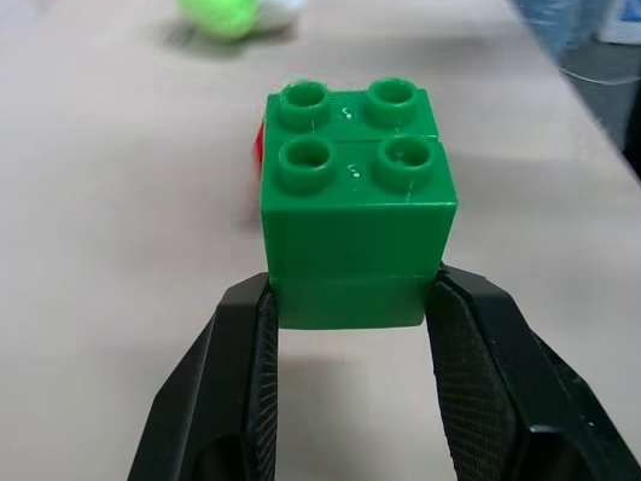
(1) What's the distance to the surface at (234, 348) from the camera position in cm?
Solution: From the viewpoint of this photo, the surface at (234, 348) is 7.1cm away.
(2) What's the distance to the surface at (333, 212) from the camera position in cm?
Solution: From the viewpoint of this photo, the surface at (333, 212) is 8.1cm away.
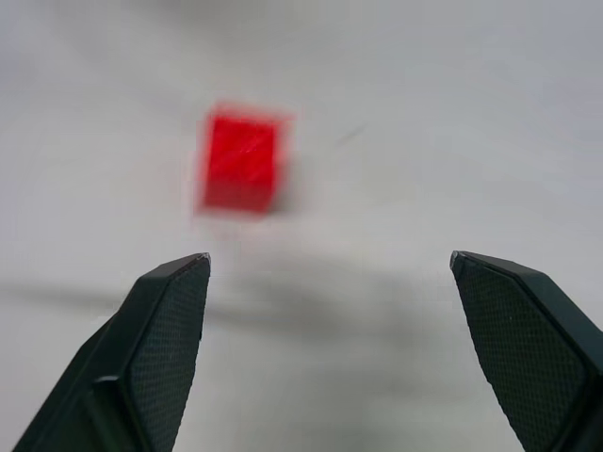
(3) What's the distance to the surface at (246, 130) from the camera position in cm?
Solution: From the viewpoint of this photo, the surface at (246, 130) is 14.3cm away.
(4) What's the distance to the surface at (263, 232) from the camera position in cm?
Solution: From the viewpoint of this photo, the surface at (263, 232) is 15.7cm away.
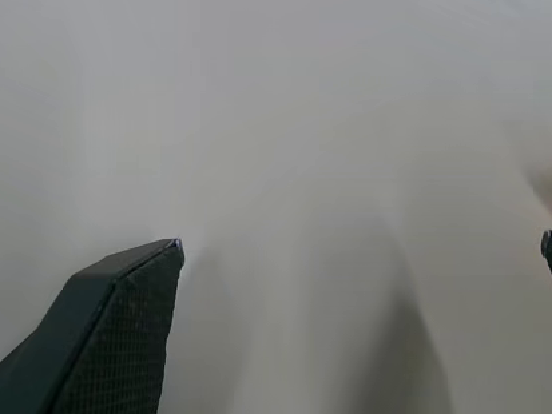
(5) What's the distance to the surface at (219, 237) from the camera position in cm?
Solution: From the viewpoint of this photo, the surface at (219, 237) is 12.8cm away.
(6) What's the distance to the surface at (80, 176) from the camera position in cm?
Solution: From the viewpoint of this photo, the surface at (80, 176) is 12.9cm away.
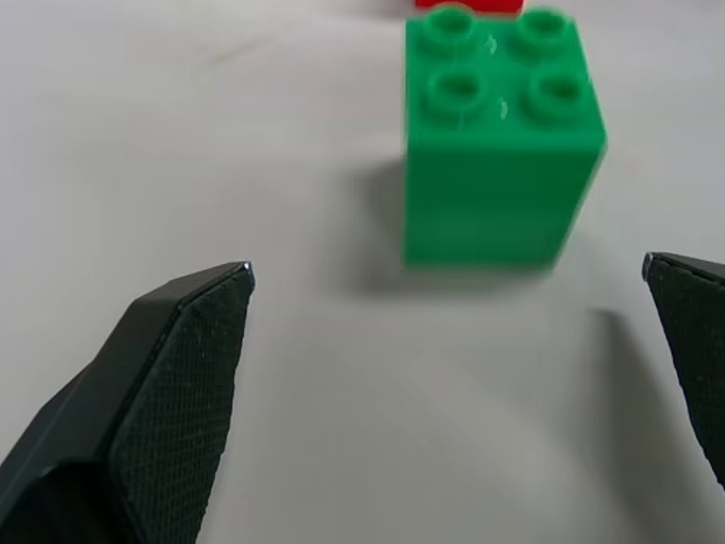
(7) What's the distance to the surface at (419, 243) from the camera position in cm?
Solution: From the viewpoint of this photo, the surface at (419, 243) is 10.6cm away.
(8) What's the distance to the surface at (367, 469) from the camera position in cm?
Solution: From the viewpoint of this photo, the surface at (367, 469) is 9.3cm away.
